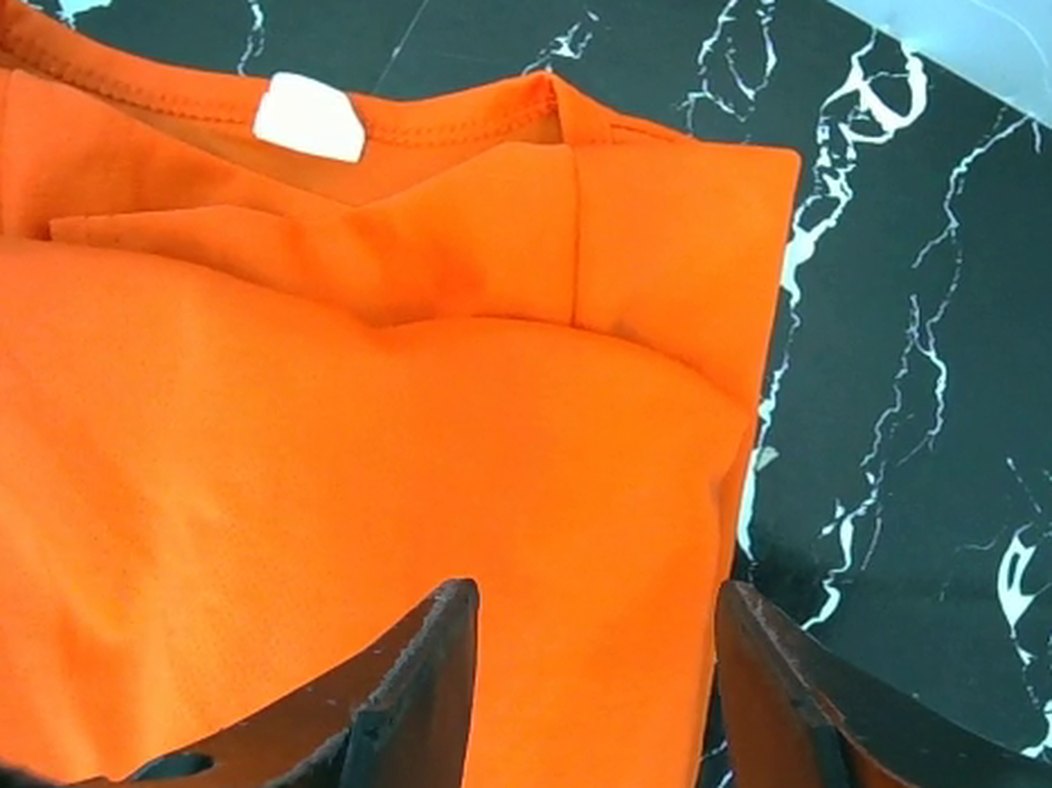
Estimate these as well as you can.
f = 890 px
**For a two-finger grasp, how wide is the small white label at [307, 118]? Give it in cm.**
about 1.7cm

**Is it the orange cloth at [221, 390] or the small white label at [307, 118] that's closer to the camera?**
the orange cloth

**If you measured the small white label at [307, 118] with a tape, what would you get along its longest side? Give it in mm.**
about 26mm

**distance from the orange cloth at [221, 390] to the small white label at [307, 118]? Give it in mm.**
about 86mm

